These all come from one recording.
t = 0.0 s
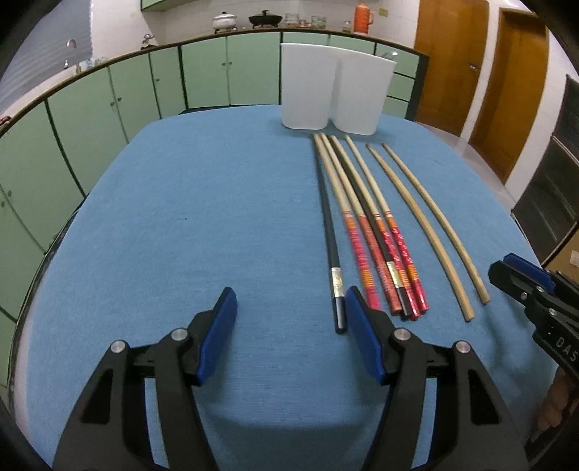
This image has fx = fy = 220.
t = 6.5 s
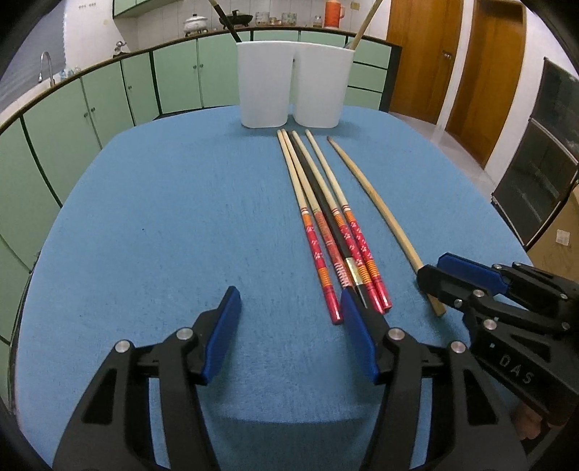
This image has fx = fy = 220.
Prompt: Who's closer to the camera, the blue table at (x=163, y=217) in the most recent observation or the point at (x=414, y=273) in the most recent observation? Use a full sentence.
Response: Looking at the blue table at (x=163, y=217) in the most recent observation and the point at (x=414, y=273) in the most recent observation, the camera sits closer to the point at (x=414, y=273) in the most recent observation.

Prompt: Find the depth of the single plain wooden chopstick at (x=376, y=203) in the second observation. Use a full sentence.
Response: The range from the camera to the single plain wooden chopstick at (x=376, y=203) in the second observation is 0.182 meters.

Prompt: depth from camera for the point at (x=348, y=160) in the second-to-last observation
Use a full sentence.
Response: The distance from the camera to the point at (x=348, y=160) in the second-to-last observation comes out to 0.227 meters.

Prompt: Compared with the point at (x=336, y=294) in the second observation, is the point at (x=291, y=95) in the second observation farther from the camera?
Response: yep

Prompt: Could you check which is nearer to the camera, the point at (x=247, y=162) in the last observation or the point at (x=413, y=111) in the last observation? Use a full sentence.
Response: In the comparison between the point at (x=247, y=162) in the last observation and the point at (x=413, y=111) in the last observation, the closer to the camera is the point at (x=247, y=162) in the last observation.

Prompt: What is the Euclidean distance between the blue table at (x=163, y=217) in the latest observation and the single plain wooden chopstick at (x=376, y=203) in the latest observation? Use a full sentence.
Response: Measured in 3D, the distance from the blue table at (x=163, y=217) in the latest observation to the single plain wooden chopstick at (x=376, y=203) in the latest observation is 0.183 meters.

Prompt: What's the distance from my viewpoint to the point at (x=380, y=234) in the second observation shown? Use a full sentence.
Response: The point at (x=380, y=234) in the second observation shown lies at roughly 0.164 meters from the camera.

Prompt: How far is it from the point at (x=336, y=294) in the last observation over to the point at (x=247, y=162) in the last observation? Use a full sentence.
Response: The distance from the point at (x=336, y=294) in the last observation to the point at (x=247, y=162) in the last observation is 0.160 meters.

